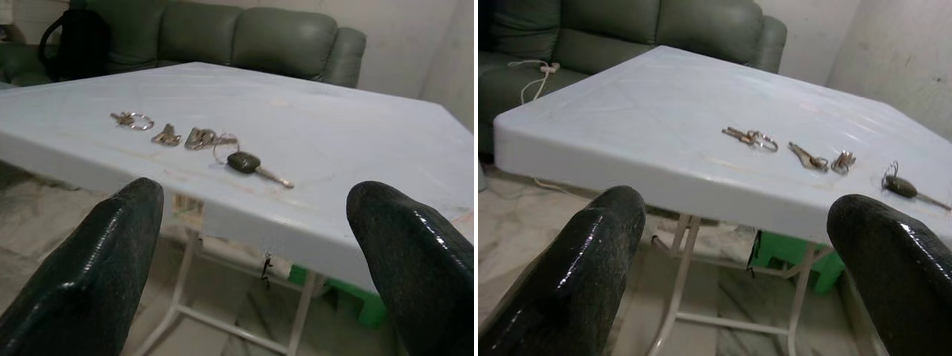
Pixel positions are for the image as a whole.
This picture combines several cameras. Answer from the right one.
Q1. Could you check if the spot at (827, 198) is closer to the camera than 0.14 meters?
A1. no

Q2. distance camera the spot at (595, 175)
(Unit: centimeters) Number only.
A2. 26.4

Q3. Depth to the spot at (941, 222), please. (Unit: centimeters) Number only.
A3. 30.7

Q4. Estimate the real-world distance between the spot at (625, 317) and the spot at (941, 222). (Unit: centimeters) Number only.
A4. 85.2

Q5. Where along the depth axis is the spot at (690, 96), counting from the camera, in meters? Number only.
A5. 0.483

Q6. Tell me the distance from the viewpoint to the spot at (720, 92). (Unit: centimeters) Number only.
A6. 55.9

